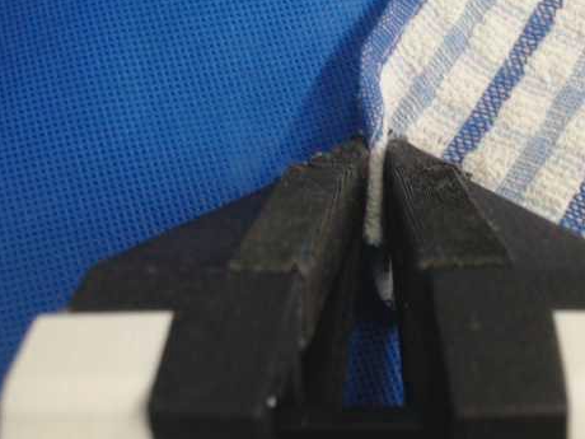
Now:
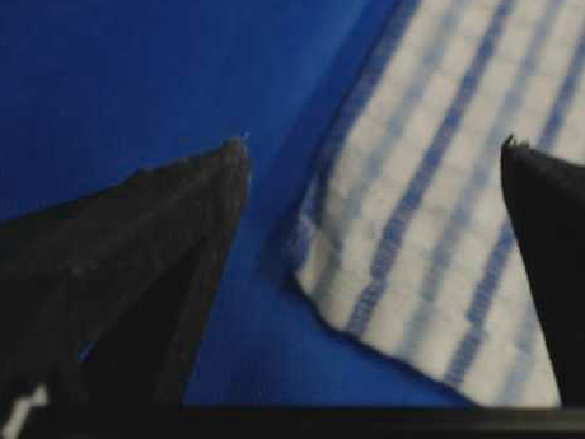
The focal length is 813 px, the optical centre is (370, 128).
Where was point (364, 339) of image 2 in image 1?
hidden
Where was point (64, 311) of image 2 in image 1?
on the gripper
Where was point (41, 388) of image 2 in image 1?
on the gripper
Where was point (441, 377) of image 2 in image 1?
hidden
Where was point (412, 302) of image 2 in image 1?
hidden
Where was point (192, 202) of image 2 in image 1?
on the gripper
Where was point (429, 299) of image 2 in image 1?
hidden
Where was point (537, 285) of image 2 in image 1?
on the gripper
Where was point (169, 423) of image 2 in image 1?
on the gripper
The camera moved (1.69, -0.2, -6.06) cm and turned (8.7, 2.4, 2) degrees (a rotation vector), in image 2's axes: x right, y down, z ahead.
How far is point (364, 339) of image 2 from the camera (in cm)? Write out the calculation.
Same point in image 1: hidden, so can't triangulate
Depth ≈ 21.8 cm
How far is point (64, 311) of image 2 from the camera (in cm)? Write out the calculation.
Same point in image 1: it moves with the camera, so can't triangulate
Depth ≈ 9.1 cm
